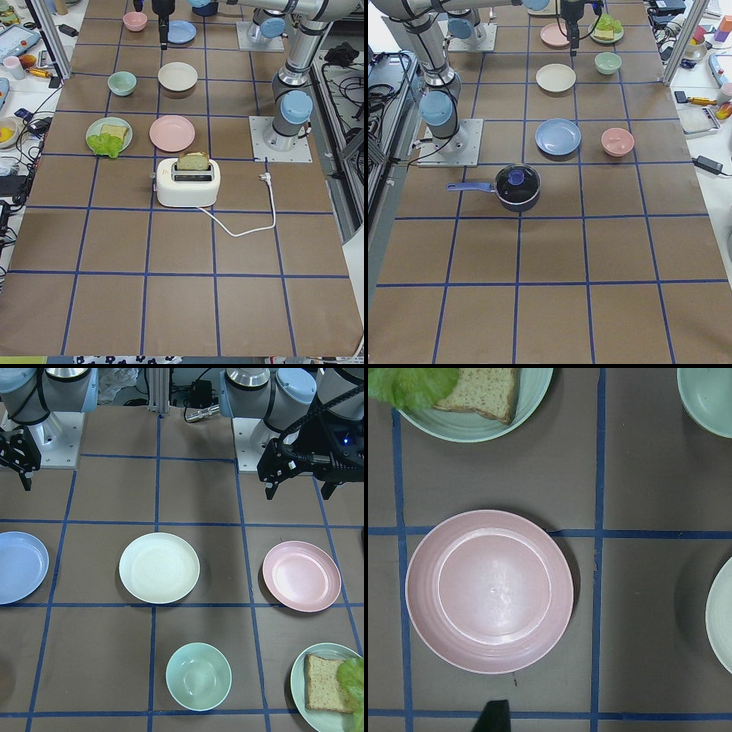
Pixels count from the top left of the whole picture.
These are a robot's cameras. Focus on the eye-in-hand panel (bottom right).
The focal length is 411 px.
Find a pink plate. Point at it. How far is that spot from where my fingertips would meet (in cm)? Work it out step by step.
Where the fingertips would meet: pixel (632, 707), depth ≈ 16.0 cm
Pink plate: pixel (489, 590), depth ≈ 51.3 cm
Ahead = object depth - fingertip depth = 51.3 - 16.0 = 35.3 cm
Right of the fingertips ≈ -15.2 cm
Down from the fingertips ≈ -1.9 cm
Straight-line distance = sqrt(ahead^2 + right^2 + down^2) = sqrt(35.3^2 + (-15.2)^2 + (-1.9)^2) = 38.5 cm
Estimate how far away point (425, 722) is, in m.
0.54
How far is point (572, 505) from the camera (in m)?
0.50
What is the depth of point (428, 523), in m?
0.51
